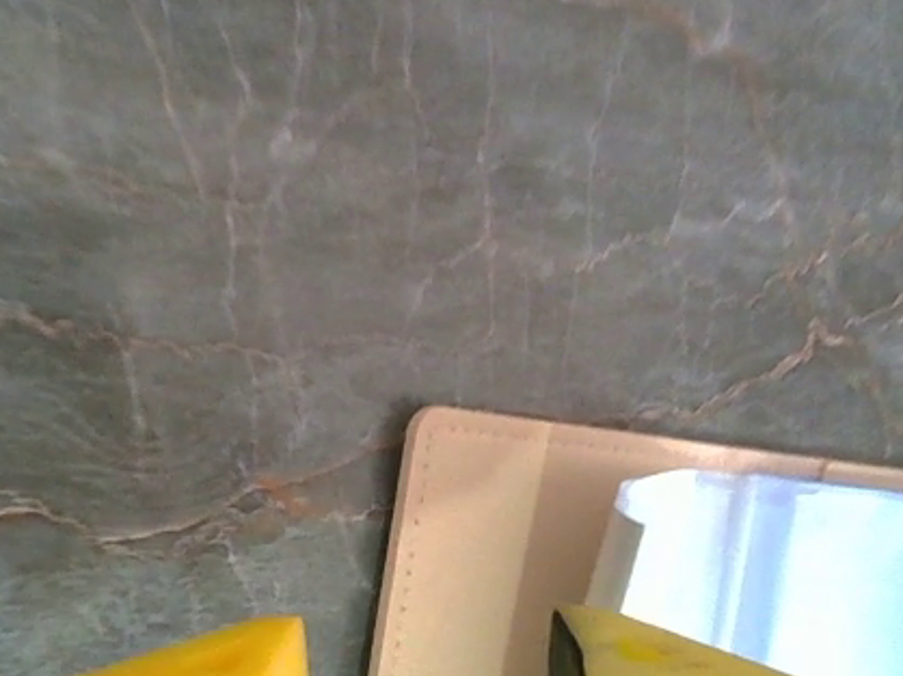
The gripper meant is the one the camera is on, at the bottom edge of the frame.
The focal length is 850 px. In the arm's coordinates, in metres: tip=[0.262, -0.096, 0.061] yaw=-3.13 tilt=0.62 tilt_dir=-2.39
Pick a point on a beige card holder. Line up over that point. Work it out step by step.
Beige card holder: at (506, 497)
Going straight down, the gripper lands at: (283, 541)
Error right in the picture: about 0.041 m
Error up in the picture: about 0.004 m
Picture right, in the arm's axes = (cos(yaw), sin(yaw)) = (cos(-3.13), sin(-3.13)) = (-1.000, -0.012)
Picture up, in the arm's axes = (-sin(yaw), cos(yaw)) = (0.012, -1.000)
Move = error right * picture right + error up * picture up = 0.041 * (-1.000, -0.012) + 0.004 * (0.012, -1.000) = (-0.041, -0.004) m
Target = tip + move = (0.262, -0.096) + (-0.041, -0.004) = (0.221, -0.100) m
Distance to move = sqrt((-0.041)^2 + (-0.004)^2) = 0.041 m
Lined up before the move (within 0.02 m)? 0.041 >= 0.02, so no
